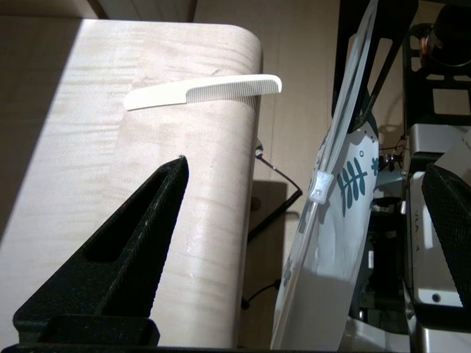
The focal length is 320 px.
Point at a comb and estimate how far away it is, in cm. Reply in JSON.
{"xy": [201, 91], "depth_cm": 34.0}
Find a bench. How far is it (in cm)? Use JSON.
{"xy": [89, 146], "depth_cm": 32.1}
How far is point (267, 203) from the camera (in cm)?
110.3
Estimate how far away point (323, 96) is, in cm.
124.1
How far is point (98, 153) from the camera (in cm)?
31.8
